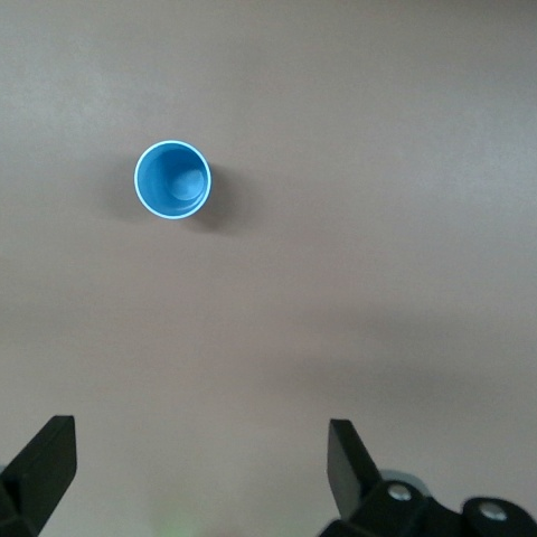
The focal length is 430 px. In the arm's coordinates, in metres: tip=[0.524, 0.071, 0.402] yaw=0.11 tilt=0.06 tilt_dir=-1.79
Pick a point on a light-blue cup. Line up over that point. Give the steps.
Light-blue cup: pixel (172, 176)
Spot straight below the gripper: (228, 263)
Offset right in the image ≈ -0.067 m
Offset up in the image ≈ 0.112 m
Image right, in the arm's axes = (cos(yaw), sin(yaw)) = (cos(0.11), sin(0.11)) = (0.994, 0.110)
Image up, in the arm's axes = (-sin(yaw), cos(yaw)) = (-0.110, 0.994)
Move = offset right × image right + offset up × image up = -0.067 × (0.994, 0.110) + 0.112 × (-0.110, 0.994) = (-0.079, 0.104) m
Target = tip + move = (0.524, 0.071) + (-0.079, 0.104) = (0.445, 0.175) m
Length of the move = √((-0.079)² + 0.104²) = 0.131 m
Already lined up (within 0.02 m)? 0.131 ≥ 0.02, so no
